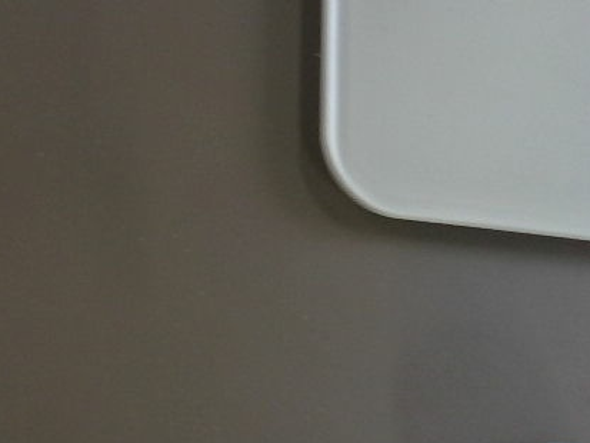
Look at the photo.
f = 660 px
[request] Going by depth from the camera, is the spot at pixel x=25, y=0 the nearer one relative to the spot at pixel x=440, y=143? (Y/N)
[reply] Y
[request] How much distance separates the camera from the spot at pixel x=340, y=47 in millimetres? Number only.
[reply] 304
[request] How far does the camera sit from the spot at pixel x=462, y=276 in millimetres? Number only.
[reply] 309
[request] Distance between the spot at pixel x=402, y=217 and the spot at pixel x=462, y=276 please
Use millimetres. Number only.
[reply] 40
